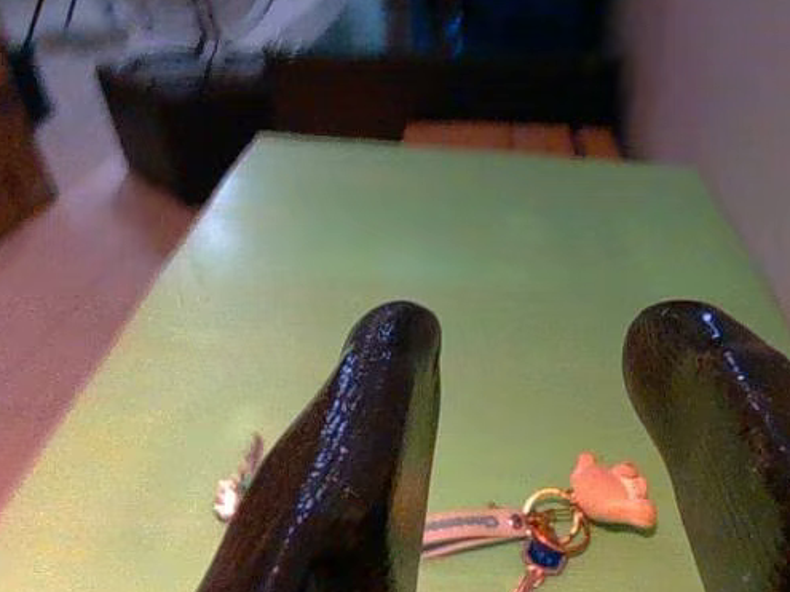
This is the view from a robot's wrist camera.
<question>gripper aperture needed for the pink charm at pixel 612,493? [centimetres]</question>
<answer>That'd be about 3.9 cm.</answer>
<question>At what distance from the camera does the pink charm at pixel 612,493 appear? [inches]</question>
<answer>11.8 in from the camera.</answer>
